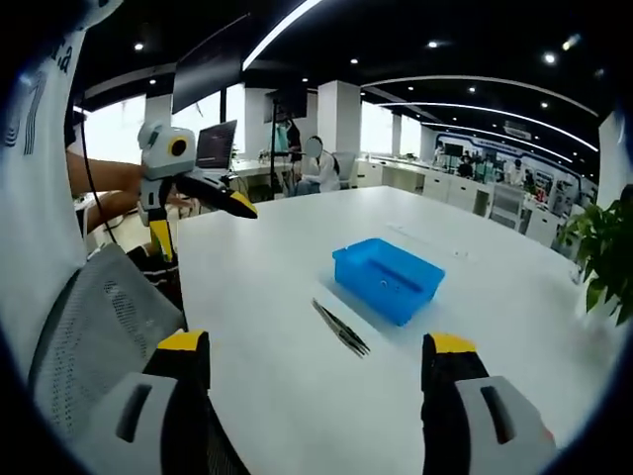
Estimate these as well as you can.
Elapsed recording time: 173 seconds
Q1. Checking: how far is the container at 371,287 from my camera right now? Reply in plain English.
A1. Roughly 11.9 in.

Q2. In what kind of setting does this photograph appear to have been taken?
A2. It appears to have been taken in a large open-plan office or laboratory with a dark ceiling.

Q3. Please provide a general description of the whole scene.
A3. A large white table occupies the centre of the view, with an open blue plastic container and a slender, dark, tweezer-like object on it. Grey, black and yellow gripper parts appear in the foreground and at the left, and a green plant stands at the right. Desks, chairs, screens and people are visible in the background.

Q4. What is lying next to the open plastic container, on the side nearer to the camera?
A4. A slender, dark, tweezer-like object is lying next to the container.

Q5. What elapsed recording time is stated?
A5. 173 seconds

